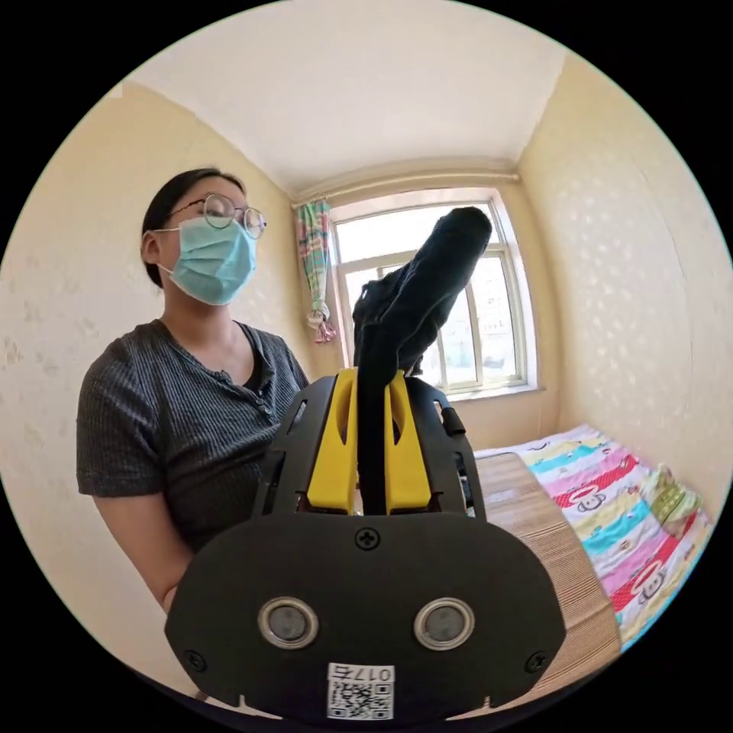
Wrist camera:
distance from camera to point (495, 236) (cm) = 154.6
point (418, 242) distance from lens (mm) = 1785
